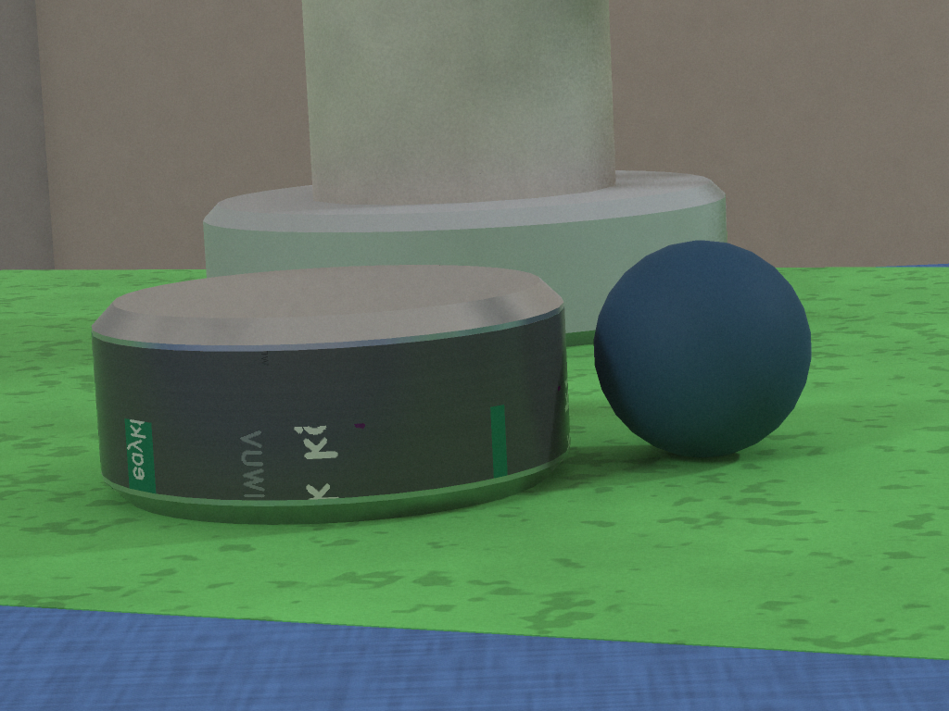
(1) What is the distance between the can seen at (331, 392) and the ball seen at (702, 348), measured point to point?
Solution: 70 mm.
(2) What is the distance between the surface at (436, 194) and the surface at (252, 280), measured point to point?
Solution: 163 mm.
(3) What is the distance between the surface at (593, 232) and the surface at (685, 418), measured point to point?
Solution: 170 mm.
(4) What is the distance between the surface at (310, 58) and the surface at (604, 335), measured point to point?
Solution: 222 mm.
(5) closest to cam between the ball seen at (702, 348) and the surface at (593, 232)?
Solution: The ball seen at (702, 348).
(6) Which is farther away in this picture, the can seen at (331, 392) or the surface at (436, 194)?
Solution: The surface at (436, 194).
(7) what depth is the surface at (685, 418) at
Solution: 443 mm.
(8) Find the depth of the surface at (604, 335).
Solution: 451 mm.
